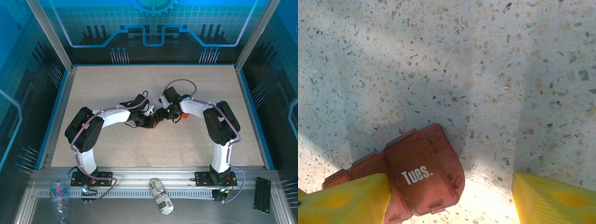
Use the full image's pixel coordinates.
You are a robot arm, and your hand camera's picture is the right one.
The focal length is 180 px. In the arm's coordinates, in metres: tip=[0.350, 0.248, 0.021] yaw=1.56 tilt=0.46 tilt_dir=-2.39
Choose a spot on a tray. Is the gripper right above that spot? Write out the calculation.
Tray: at (421, 179)
Spot straight below the gripper: (450, 181)
Gap right in the picture ≈ -0.010 m
Gap up in the picture ≈ 0.005 m
Picture right, in the arm's axes = (cos(yaw), sin(yaw)) = (cos(1.56), sin(1.56)) = (0.011, 1.000)
Picture up, in the arm's axes = (-sin(yaw), cos(yaw)) = (-1.000, 0.011)
Move = gap right × picture right + gap up × picture up = -0.010 × (0.011, 1.000) + 0.005 × (-1.000, 0.011) = (-0.005, -0.010) m
Goal = tip + move = (0.350, 0.248) + (-0.005, -0.010) = (0.345, 0.238) m
Length of the move = √((-0.005)² + (-0.010)²) = 0.011 m
Lined up (within 0.02 m)? 0.011 < 0.02, so yes
